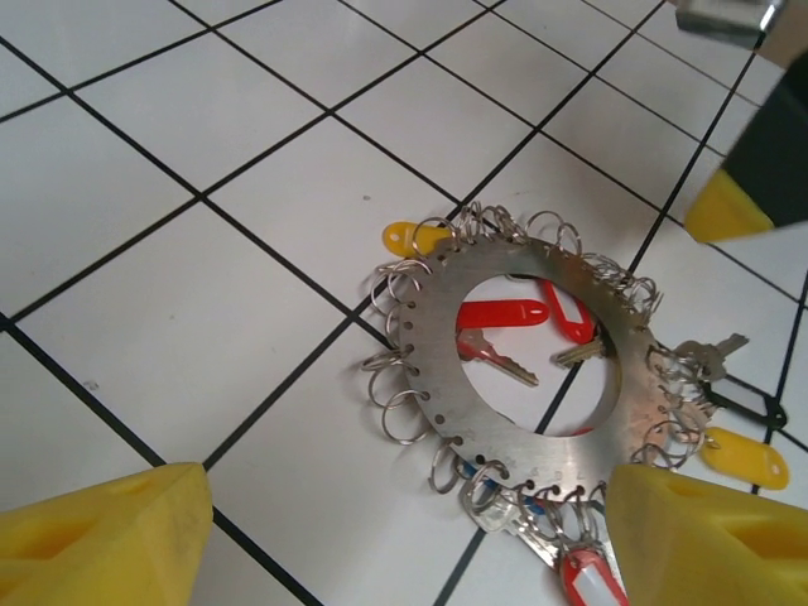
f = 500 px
In a list sorted by decreasing x-coordinate, would an object exactly at the image centre come before or after the yellow tag at pixel <739, 457>? Answer: after
From the camera's view, is it untrue that the red-tagged key at pixel <509, 312> is not to the left of the yellow tag at pixel <739, 457>? Answer: yes
Zoomed in at the bottom of this image and scrolling up, which of the yellow tag at pixel <739, 457> or the red-tagged key at pixel <509, 312> comes into view first? Answer: the yellow tag
With y measured upward from the image's bottom edge, is the y of the yellow tag at pixel <739, 457> less than the y of the red-tagged key at pixel <509, 312>? Answer: yes
